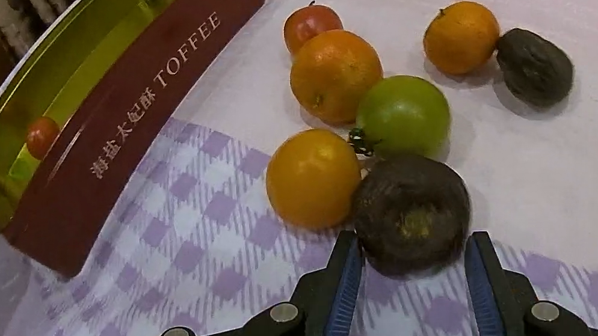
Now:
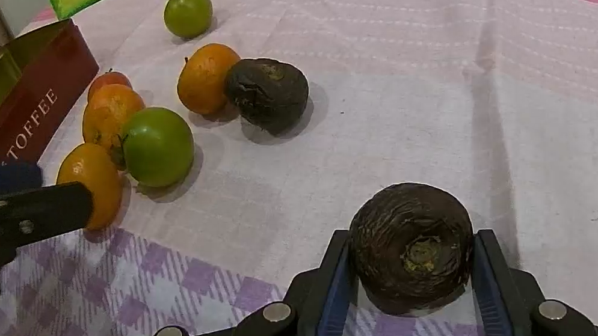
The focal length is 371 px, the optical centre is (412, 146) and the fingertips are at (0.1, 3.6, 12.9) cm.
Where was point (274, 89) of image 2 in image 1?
[557, 67]
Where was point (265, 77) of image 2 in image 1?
[546, 52]
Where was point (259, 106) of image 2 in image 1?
[544, 81]
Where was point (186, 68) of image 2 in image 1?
[442, 20]
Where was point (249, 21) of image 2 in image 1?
out of view
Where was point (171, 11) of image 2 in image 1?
out of view
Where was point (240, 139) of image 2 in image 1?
[498, 108]
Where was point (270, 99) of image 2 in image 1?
[555, 76]
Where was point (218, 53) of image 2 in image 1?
[482, 14]
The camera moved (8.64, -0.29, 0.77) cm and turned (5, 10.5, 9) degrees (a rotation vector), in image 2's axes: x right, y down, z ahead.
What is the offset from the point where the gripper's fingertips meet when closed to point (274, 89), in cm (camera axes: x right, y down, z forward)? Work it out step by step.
Same point in image 1: (557, 67)
Lens distortion: too large to triangulate
Estimated depth ≈ 14.6 cm
Right of the camera ≈ -5.7 cm
Down from the camera ≈ -2.4 cm
From the fingertips = (right, down, depth) - fingertips = (-5.7, -2.4, 14.6) - (0.1, 3.6, 12.9) = (-5.8, -6.0, 1.7) cm
If I closed now, would that point be between the fingertips? no
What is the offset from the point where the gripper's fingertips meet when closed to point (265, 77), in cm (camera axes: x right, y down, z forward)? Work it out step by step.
Same point in image 1: (546, 52)
Lens distortion: too large to triangulate
Estimated depth ≈ 14.7 cm
Right of the camera ≈ -6.2 cm
Down from the camera ≈ -2.9 cm
From the fingertips = (right, down, depth) - fingertips = (-6.2, -2.9, 14.7) - (0.1, 3.6, 12.9) = (-6.3, -6.5, 1.8) cm
If I closed now, would that point be between the fingertips? no
